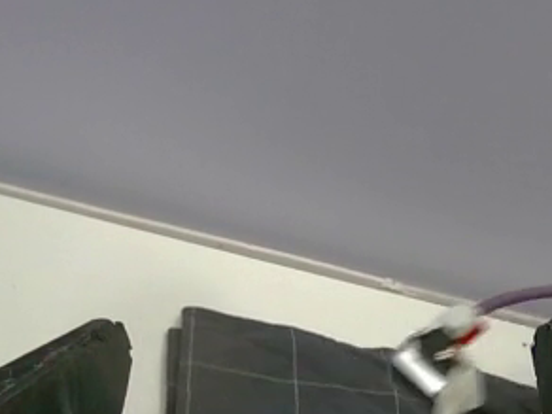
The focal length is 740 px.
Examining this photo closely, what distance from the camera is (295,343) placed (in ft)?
2.277

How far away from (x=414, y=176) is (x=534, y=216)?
0.161 meters

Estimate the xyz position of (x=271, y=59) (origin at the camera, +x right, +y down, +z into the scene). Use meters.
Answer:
(-0.003, -0.143, 0.735)

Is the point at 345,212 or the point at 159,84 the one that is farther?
the point at 345,212

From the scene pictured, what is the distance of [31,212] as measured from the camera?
29.39 inches

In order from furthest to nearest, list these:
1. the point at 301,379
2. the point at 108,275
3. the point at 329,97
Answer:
the point at 329,97 > the point at 108,275 > the point at 301,379

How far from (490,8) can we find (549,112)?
0.139m

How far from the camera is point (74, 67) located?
0.731 meters

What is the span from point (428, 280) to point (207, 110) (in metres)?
0.339

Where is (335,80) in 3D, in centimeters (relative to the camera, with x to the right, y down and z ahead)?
(6.1, -12.7, 74.9)

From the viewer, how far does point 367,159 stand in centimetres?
79.7

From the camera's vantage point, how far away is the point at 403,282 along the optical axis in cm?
88.2

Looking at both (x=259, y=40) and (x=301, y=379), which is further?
(x=259, y=40)

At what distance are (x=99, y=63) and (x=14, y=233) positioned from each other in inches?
7.00

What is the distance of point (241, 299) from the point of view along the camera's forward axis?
74.2cm

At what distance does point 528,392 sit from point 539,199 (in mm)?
225

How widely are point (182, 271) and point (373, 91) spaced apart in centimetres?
26.4

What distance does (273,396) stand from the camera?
630mm

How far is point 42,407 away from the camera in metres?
0.114

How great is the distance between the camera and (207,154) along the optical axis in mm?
784

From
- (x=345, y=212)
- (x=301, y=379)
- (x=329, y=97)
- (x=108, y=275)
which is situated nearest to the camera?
(x=301, y=379)

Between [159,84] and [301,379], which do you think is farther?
[159,84]

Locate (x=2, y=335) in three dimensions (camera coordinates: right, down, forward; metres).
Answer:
(-0.212, 0.101, 0.599)
